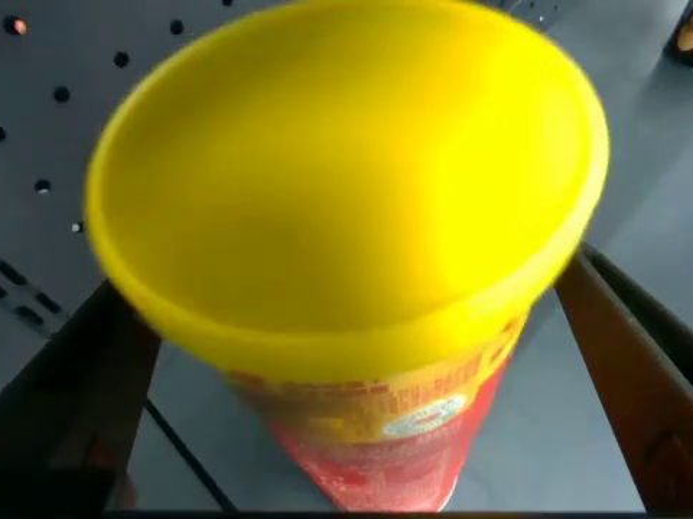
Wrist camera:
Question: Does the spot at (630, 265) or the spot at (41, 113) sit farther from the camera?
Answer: The spot at (630, 265).

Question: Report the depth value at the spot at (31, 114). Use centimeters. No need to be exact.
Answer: 17cm.

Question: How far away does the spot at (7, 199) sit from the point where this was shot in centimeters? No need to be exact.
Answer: 18cm.

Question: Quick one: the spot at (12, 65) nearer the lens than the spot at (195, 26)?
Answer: Yes.

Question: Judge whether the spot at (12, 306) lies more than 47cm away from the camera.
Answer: No.

